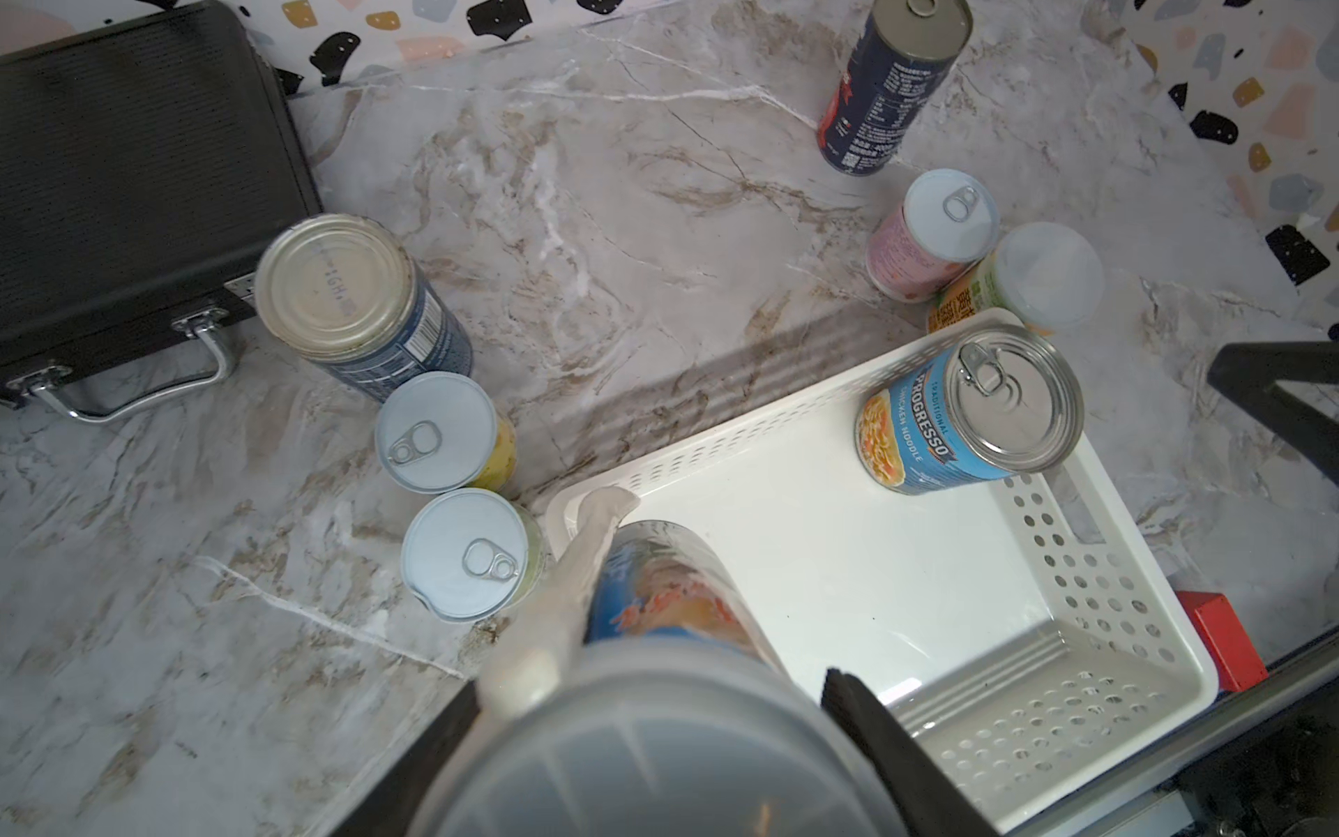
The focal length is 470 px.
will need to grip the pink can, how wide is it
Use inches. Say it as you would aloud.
three inches
